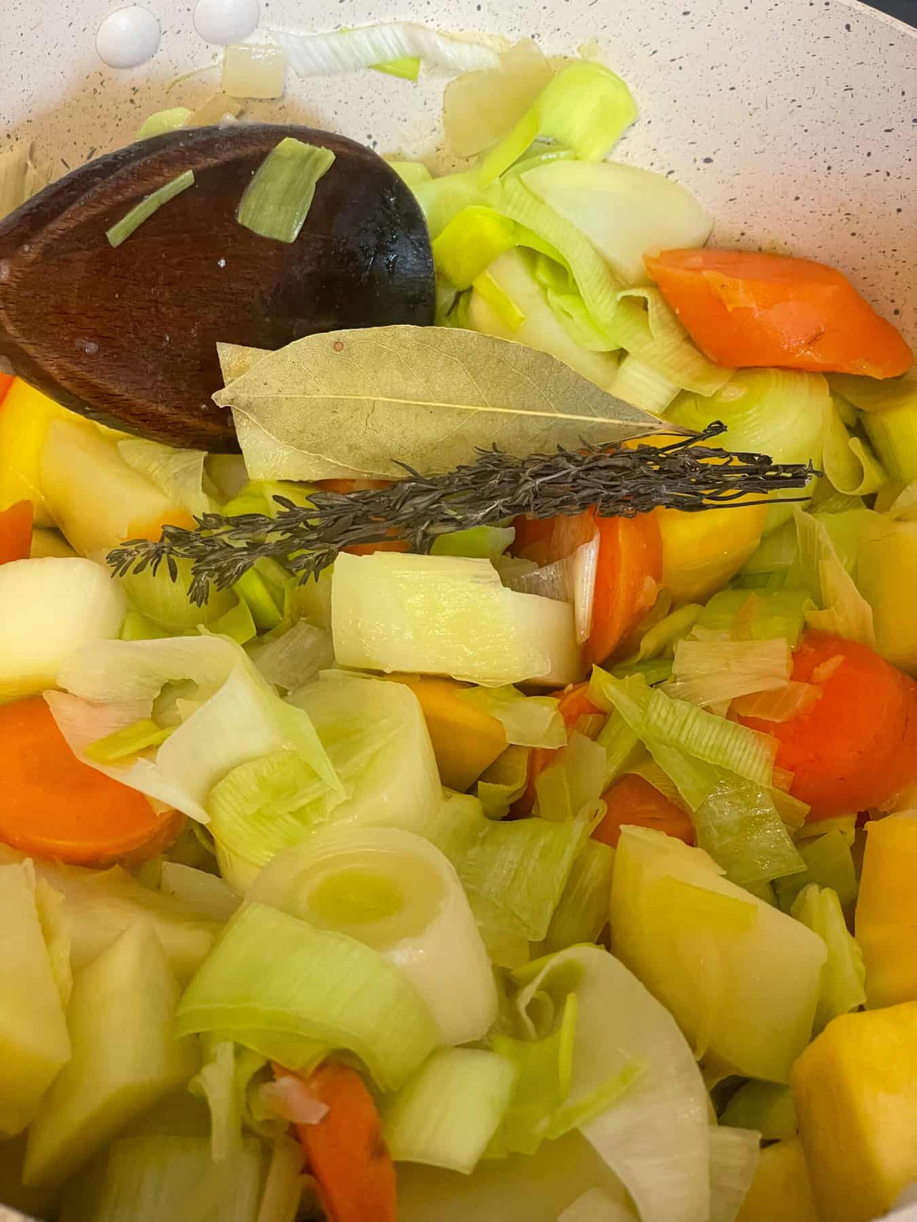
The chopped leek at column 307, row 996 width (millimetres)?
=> 19
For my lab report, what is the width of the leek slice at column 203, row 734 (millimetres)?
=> 27
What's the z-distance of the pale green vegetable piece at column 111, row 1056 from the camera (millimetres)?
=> 178
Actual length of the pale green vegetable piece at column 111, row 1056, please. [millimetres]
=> 36
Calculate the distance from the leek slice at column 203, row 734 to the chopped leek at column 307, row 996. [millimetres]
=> 47
